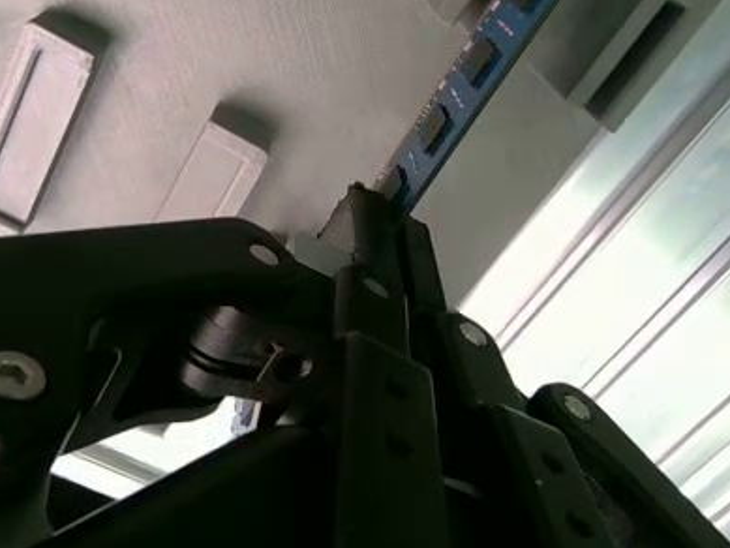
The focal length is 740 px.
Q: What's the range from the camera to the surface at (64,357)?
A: 75 millimetres
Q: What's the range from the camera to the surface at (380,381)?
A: 92 millimetres
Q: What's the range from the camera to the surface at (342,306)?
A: 109 millimetres
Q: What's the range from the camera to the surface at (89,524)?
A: 64 millimetres
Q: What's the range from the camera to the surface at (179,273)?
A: 98 millimetres
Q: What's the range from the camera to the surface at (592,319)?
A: 237 millimetres
